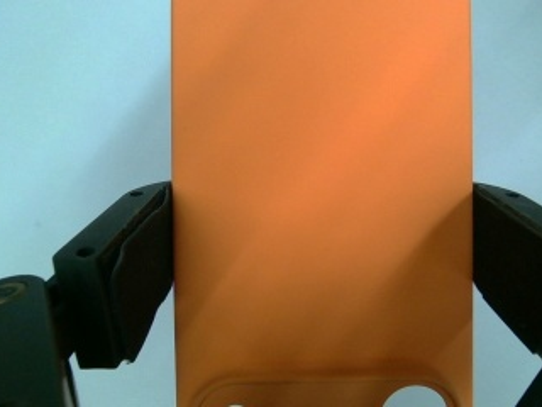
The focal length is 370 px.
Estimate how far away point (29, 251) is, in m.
0.20
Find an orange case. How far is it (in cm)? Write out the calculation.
Position in the image: (322, 85)
Endpoints: (176, 203), (470, 203)
Span in the image = 470 - 176 = 294 px
Actual span ~ 6.9 cm
Depth = focal length * actual span / span in the image = 370 * 6.9 / 294 = 8.7 cm
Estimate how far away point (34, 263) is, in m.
0.20
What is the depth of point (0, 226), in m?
0.20
